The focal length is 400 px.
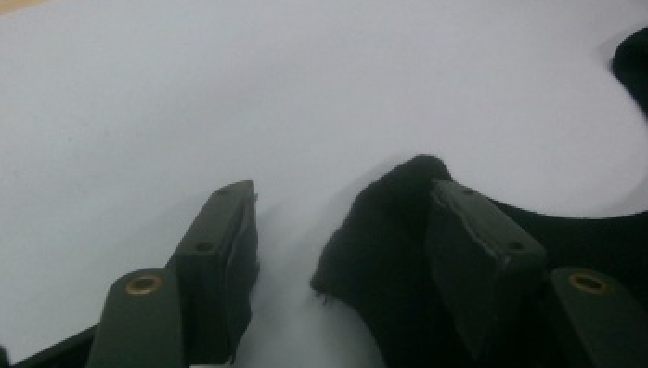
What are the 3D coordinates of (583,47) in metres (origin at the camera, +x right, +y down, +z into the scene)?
(0.104, -0.055, 0.167)

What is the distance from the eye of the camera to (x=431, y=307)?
87mm

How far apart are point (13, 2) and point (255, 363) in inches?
8.14

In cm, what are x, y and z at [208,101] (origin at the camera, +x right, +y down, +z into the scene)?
(-3.9, -2.8, 13.5)

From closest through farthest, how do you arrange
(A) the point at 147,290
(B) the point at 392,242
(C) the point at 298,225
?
(A) the point at 147,290, (B) the point at 392,242, (C) the point at 298,225

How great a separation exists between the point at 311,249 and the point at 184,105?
67 millimetres

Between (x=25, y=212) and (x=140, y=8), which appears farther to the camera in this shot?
(x=140, y=8)

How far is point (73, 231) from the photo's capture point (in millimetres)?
107

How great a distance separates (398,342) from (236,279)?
0.036m

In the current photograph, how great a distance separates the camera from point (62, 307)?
0.096 meters

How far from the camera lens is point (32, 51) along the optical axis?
14.1cm

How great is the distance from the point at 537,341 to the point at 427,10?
144mm

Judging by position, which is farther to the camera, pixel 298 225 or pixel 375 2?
pixel 375 2

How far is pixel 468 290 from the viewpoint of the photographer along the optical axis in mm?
77

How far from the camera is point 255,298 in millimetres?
103

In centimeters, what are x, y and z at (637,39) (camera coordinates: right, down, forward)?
(11.6, -5.3, 15.5)

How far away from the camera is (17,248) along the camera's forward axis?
10.3 centimetres

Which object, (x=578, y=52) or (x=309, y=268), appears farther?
(x=578, y=52)

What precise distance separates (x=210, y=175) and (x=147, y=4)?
8.8cm

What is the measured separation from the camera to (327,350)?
9.8 cm

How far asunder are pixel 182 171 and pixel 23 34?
0.091m

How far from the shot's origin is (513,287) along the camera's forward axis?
6.9 centimetres

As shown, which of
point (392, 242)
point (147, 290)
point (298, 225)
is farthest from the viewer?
point (298, 225)
